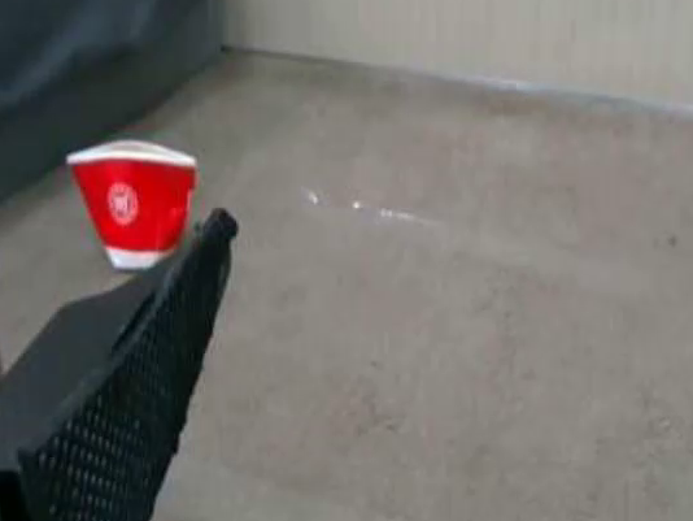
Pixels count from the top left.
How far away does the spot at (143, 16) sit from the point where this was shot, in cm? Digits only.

108

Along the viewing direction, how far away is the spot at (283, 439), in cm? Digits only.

60

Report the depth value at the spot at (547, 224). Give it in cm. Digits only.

83

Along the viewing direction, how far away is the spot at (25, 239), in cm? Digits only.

91

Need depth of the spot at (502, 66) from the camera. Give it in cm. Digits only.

117

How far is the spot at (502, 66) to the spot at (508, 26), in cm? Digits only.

6

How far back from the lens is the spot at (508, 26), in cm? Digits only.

114

